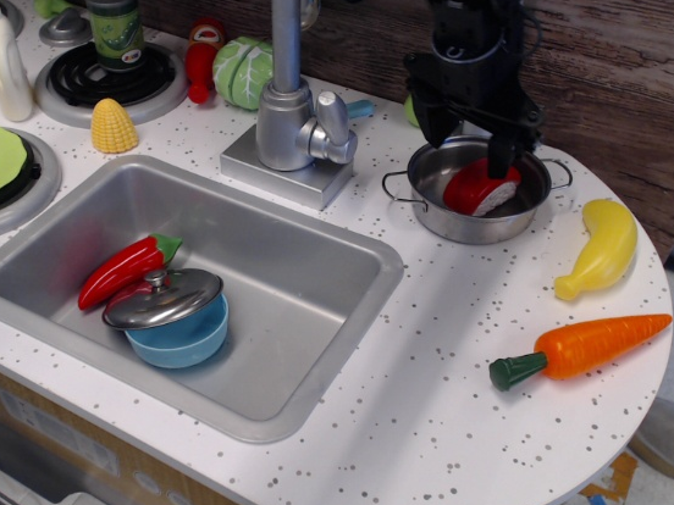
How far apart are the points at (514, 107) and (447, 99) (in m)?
0.052
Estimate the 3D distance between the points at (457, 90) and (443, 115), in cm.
5.9
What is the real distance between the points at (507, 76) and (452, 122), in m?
0.074
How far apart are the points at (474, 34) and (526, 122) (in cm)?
6.7
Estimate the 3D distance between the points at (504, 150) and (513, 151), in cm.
0.7
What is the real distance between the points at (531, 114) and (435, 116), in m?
0.078
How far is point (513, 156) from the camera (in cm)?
47.0
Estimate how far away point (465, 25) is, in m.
0.401
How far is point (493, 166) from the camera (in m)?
0.488
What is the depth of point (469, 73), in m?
0.431
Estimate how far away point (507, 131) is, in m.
0.458
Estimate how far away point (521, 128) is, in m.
0.454
